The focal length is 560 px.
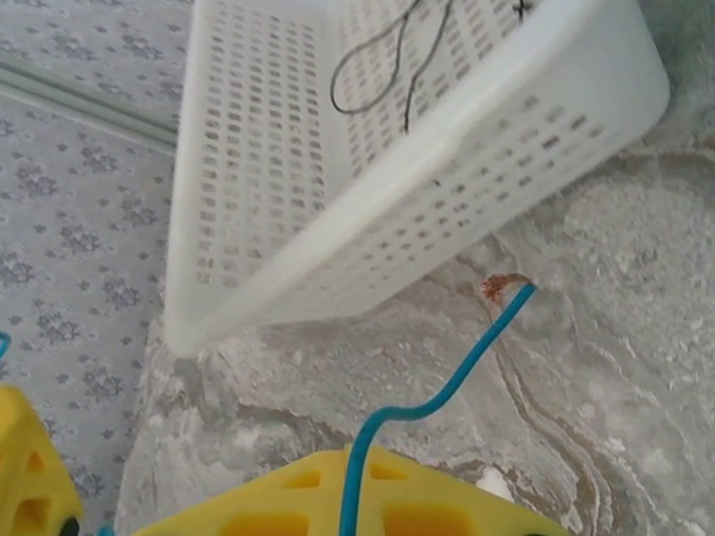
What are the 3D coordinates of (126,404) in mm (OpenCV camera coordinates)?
(-289, 170, 691)

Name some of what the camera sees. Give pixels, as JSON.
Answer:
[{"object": "blue cable", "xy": [459, 383]}]

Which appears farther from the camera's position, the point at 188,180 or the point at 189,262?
the point at 188,180

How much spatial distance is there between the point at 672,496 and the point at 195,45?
0.38 m

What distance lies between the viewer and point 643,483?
186 millimetres

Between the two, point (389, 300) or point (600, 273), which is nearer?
point (600, 273)

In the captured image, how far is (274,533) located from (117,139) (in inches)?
31.08

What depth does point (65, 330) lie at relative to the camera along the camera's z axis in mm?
668

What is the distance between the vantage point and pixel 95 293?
0.70m

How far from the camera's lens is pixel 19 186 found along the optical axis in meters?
0.67

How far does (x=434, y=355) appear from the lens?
10.91 inches

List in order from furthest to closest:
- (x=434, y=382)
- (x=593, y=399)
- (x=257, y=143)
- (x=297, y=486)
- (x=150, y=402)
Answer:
(x=150, y=402) → (x=257, y=143) → (x=434, y=382) → (x=593, y=399) → (x=297, y=486)

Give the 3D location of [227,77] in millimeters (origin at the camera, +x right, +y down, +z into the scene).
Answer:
(-90, -132, 383)

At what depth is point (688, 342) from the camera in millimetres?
186

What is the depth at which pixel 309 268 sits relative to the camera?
0.19 metres

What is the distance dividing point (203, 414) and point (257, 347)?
99 mm

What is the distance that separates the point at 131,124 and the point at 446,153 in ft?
2.36

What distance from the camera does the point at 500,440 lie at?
0.769 feet
